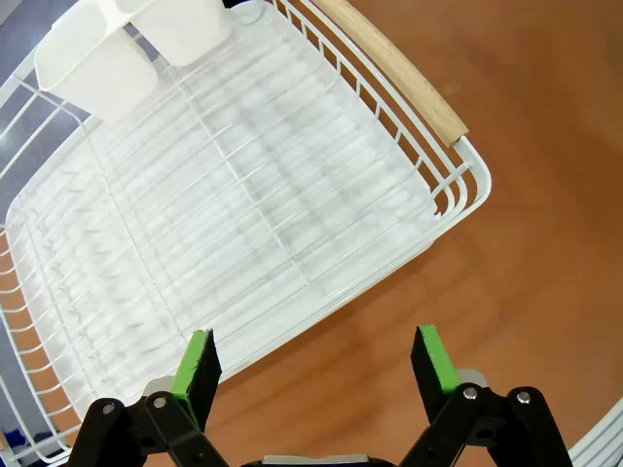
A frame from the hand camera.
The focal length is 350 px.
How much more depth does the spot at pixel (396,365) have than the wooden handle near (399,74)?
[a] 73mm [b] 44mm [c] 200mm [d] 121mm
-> [d]
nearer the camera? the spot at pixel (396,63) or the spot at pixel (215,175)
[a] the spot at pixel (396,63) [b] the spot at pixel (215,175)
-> [a]
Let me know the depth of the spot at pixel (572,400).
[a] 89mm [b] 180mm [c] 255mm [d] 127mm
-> [c]
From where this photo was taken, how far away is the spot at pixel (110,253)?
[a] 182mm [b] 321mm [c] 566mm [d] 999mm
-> [b]
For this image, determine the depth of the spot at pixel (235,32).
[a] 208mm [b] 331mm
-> [b]
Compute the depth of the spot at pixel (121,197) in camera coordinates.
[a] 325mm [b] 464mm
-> [a]
